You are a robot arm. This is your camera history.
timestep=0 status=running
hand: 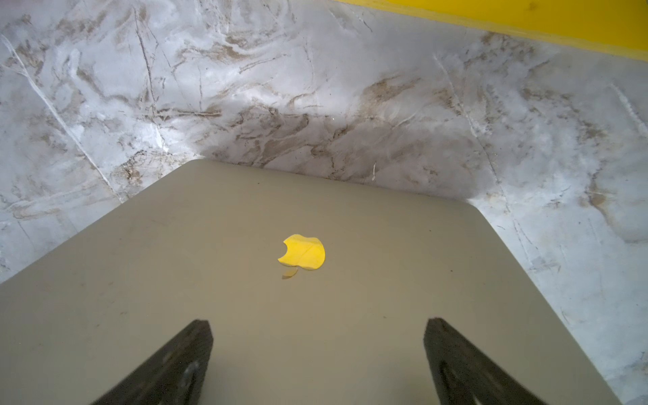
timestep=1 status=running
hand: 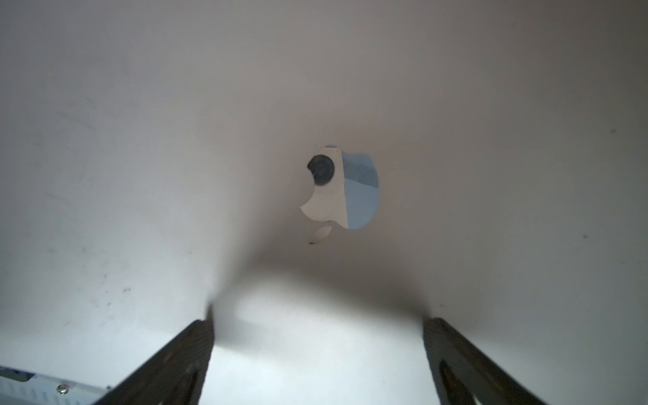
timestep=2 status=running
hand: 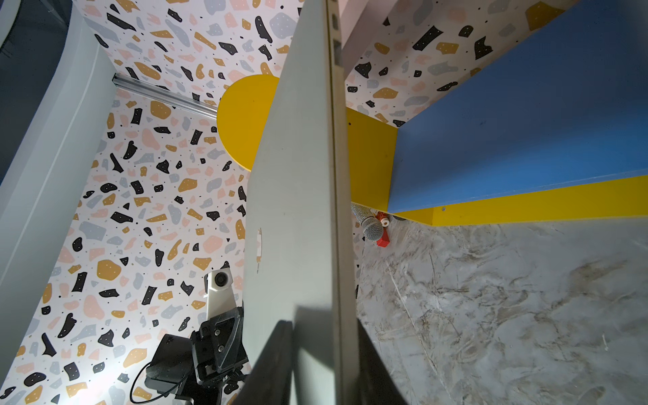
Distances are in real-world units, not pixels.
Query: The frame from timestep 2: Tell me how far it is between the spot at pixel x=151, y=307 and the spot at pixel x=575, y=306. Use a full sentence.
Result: A straight line from the spot at pixel x=151, y=307 to the spot at pixel x=575, y=306 would be 96.4cm long.
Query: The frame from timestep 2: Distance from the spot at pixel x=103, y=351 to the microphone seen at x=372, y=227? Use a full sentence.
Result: As the crow flies, the microphone seen at x=372, y=227 to the spot at pixel x=103, y=351 is 82.7cm.
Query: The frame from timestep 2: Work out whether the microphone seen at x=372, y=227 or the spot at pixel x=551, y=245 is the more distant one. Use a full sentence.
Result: Of the microphone seen at x=372, y=227 and the spot at pixel x=551, y=245, the one farther from the camera is the microphone seen at x=372, y=227.
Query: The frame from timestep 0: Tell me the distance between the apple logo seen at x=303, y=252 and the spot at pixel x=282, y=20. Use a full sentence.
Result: The apple logo seen at x=303, y=252 and the spot at pixel x=282, y=20 sit about 22.1cm from each other.
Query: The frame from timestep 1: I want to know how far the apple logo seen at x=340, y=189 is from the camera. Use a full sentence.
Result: The camera sees the apple logo seen at x=340, y=189 at a depth of 9.1cm.
